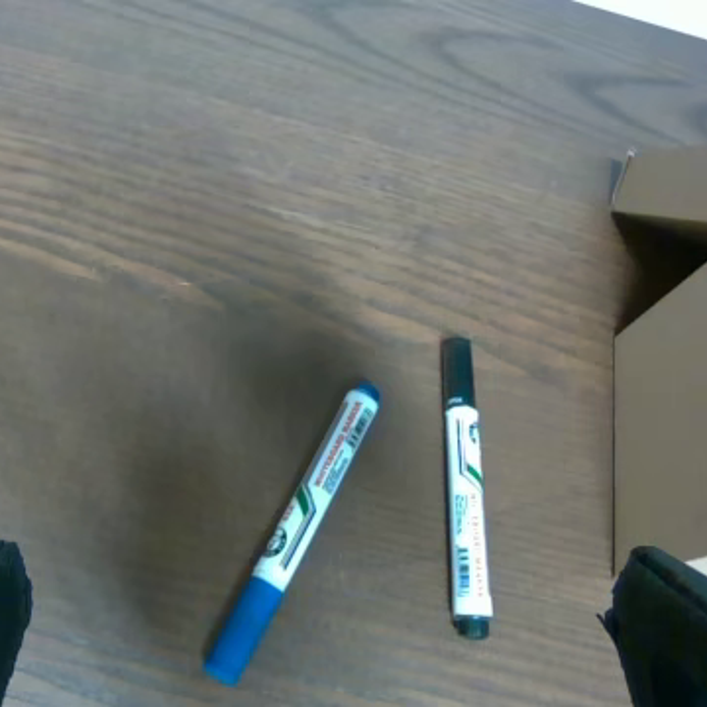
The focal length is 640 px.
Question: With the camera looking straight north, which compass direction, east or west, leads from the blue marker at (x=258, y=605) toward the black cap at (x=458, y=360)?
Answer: East.

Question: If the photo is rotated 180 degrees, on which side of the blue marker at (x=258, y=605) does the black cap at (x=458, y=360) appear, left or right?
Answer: Left.

